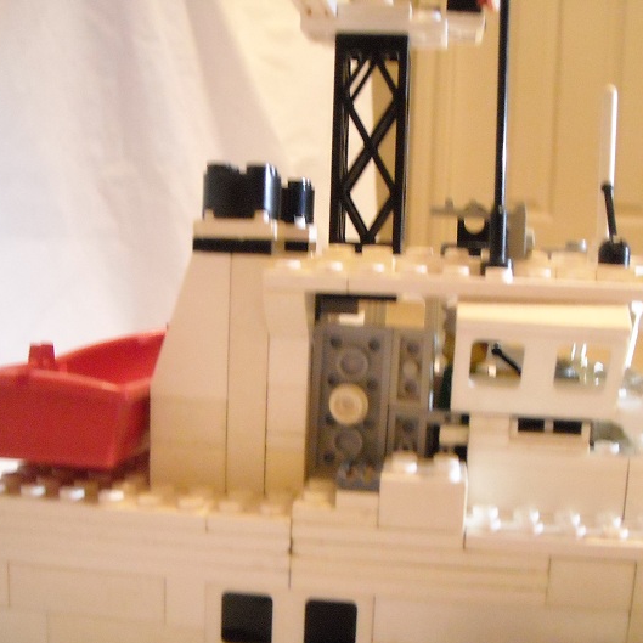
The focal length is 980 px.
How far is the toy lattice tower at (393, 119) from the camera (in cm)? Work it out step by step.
Edge pixels: (367, 34), (360, 249)
Physical size ≈ 4.9 cm
Size in pixels = √((367 − 360)² + (249 − 34)²) = 215 px
Distance from the camera = focal length × physical size / size in pixels = 980 × 4.9 / 215 = 22.3 cm
